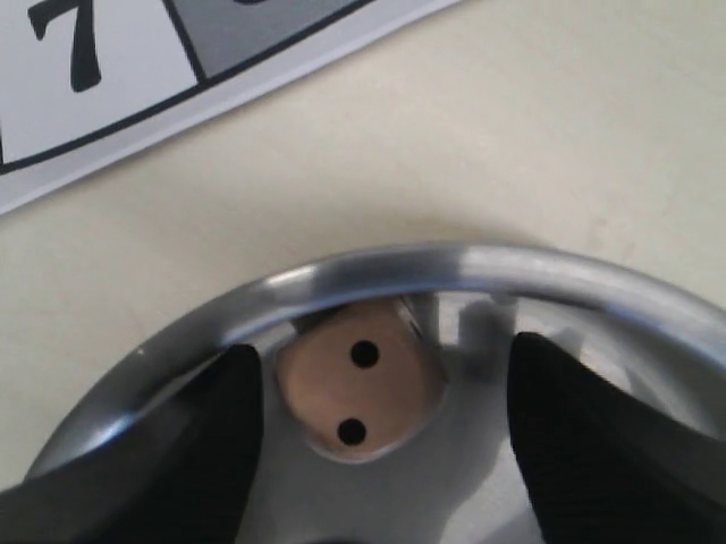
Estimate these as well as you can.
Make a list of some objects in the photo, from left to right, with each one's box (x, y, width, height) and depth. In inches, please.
white printed number sheet: [0, 0, 459, 213]; 5.3 in
metal bowl: [29, 243, 697, 301]; 5.5 in

